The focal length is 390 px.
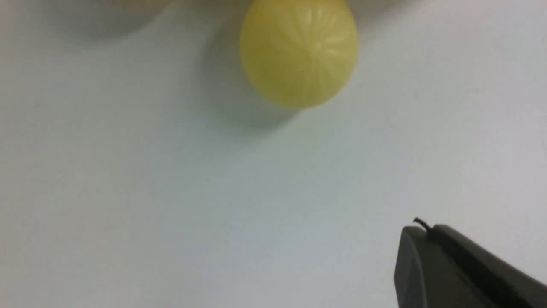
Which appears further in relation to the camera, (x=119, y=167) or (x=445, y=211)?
(x=445, y=211)

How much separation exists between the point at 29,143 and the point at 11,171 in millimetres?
16

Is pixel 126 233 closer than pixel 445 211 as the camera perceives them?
Yes

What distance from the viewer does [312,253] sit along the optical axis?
0.707 feet

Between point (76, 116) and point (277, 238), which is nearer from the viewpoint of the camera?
point (76, 116)

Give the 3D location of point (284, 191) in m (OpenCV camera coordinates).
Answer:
(0.005, 0.017, 0.207)

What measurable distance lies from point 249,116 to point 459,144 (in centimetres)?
12.1

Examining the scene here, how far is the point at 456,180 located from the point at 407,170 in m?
0.032

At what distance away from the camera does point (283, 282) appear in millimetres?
215

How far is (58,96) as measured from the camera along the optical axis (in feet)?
0.588

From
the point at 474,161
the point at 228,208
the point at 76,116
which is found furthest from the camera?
the point at 474,161

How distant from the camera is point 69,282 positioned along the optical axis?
0.194 metres

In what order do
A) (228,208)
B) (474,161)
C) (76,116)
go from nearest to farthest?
(76,116)
(228,208)
(474,161)

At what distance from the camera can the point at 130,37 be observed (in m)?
0.181

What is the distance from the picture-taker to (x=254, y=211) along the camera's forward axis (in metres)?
0.205

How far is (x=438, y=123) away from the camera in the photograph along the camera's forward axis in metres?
0.217

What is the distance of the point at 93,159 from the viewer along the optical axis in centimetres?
18.6

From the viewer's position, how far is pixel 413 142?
0.709 ft

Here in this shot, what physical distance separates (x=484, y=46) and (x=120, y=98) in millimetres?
195

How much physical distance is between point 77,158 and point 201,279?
0.088 metres

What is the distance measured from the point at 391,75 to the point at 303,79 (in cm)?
6.9

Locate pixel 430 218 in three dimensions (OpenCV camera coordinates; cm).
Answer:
(9.0, 3.5, 22.6)

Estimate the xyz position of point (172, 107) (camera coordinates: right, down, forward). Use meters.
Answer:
(-0.050, -0.025, 0.189)
